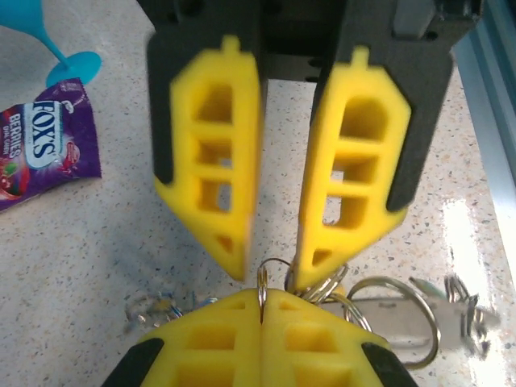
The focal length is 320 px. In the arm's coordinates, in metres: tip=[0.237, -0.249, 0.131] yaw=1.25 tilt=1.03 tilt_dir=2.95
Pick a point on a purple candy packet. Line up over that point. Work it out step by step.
Purple candy packet: at (49, 148)
Going straight down, the gripper lands at: (303, 345)
Offset right in the picture ≈ -0.220 m
Offset up in the picture ≈ 0.161 m
Picture right, in the arm's axes = (cos(yaw), sin(yaw)) = (cos(1.25), sin(1.25)) = (0.315, 0.949)
Picture up, in the arm's axes = (-sin(yaw), cos(yaw)) = (-0.949, 0.315)
Move = offset right · picture right + offset up · picture up = -0.220 · (0.315, 0.949) + 0.161 · (-0.949, 0.315) = (-0.222, -0.158) m
New position = tip + move = (0.237, -0.249) + (-0.222, -0.158) = (0.015, -0.407) m
Length of the move = √((-0.222)² + (-0.158)²) = 0.272 m
Lined up before the move (within 0.02 m)? 0.272 ≥ 0.02, so no
